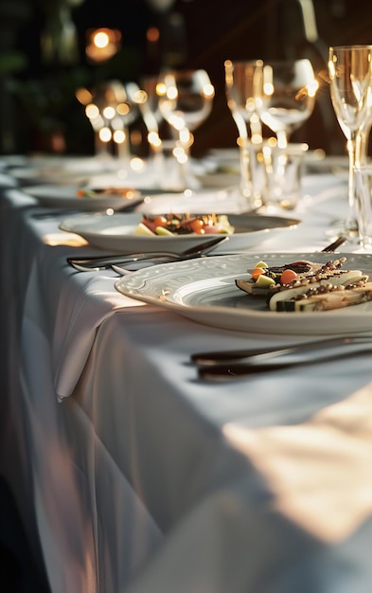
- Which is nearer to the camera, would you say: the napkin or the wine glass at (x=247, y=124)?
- the napkin
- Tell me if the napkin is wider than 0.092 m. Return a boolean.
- true
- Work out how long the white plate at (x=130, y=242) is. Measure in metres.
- ~0.27 m
